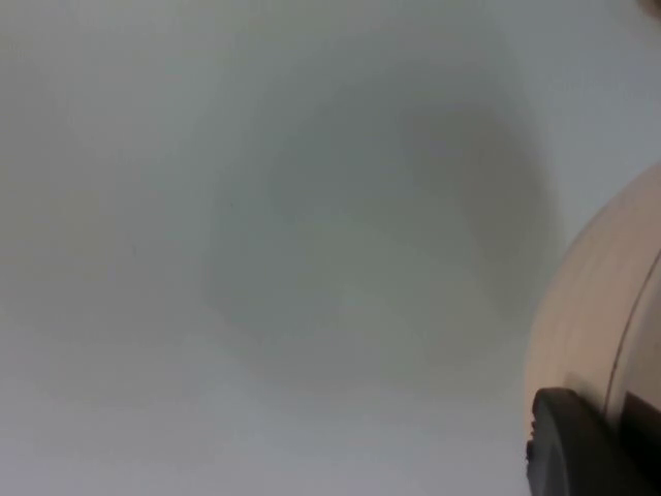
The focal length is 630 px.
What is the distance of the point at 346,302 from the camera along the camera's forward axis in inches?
9.56

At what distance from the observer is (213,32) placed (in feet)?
0.742

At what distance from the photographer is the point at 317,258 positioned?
239mm

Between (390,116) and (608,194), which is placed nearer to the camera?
(390,116)

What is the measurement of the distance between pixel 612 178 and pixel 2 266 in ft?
0.793

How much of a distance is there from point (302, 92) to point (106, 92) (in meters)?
0.068

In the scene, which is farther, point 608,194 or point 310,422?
point 608,194

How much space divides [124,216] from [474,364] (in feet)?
0.483

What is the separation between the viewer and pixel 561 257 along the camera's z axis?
0.884 feet

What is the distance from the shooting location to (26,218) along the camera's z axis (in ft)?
0.690

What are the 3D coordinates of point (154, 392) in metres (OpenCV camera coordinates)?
(-0.063, 0.047, 0.224)

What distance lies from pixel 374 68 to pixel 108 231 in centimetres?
11.5

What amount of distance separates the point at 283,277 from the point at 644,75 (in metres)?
0.183

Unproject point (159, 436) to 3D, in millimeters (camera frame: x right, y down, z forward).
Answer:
(-62, 62, 225)

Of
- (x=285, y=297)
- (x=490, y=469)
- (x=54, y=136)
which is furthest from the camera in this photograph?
(x=490, y=469)

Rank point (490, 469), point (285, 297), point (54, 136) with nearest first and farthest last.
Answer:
point (54, 136) < point (285, 297) < point (490, 469)

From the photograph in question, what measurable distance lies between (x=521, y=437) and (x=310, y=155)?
146 mm

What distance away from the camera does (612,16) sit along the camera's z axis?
0.275m

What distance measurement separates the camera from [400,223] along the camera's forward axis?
0.809 feet

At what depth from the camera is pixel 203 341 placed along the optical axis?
228 millimetres

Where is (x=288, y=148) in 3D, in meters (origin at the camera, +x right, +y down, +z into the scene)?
(-0.017, -0.041, 0.235)

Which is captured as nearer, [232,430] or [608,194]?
[232,430]

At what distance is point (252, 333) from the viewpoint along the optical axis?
0.233 metres
